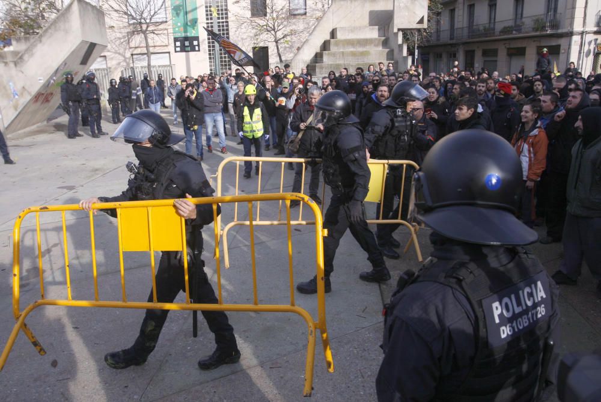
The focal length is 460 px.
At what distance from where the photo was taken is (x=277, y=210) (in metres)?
6.83

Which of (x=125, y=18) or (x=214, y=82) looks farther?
(x=125, y=18)

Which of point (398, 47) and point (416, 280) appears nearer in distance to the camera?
point (416, 280)

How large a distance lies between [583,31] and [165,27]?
81.6ft

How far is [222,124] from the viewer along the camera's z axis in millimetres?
11242

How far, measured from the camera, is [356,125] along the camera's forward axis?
429cm

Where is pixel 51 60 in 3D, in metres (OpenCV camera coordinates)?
(-7.69, -4.33, 14.31)

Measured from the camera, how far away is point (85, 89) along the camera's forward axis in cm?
1429

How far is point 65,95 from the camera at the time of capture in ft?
46.0

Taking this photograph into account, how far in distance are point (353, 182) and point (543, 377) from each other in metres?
2.79

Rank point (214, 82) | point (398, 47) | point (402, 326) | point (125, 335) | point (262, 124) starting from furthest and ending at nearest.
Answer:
point (398, 47) → point (214, 82) → point (262, 124) → point (125, 335) → point (402, 326)

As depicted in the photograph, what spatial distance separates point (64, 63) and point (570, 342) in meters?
15.9

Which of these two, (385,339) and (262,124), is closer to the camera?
(385,339)

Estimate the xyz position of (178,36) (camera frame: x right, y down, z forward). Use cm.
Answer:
(-786, -1064, 2988)

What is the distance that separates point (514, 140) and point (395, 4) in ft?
49.1

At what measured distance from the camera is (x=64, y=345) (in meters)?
3.64

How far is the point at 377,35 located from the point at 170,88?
30.0ft

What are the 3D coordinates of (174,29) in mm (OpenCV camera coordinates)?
(-8120, -11047, 29828)

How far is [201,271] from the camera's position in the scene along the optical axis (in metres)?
3.25

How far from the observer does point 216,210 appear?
3.21 m

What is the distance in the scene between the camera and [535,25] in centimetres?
2825

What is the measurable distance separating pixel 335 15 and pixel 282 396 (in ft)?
67.3

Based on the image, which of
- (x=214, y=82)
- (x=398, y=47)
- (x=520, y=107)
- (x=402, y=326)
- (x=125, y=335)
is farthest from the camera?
(x=398, y=47)
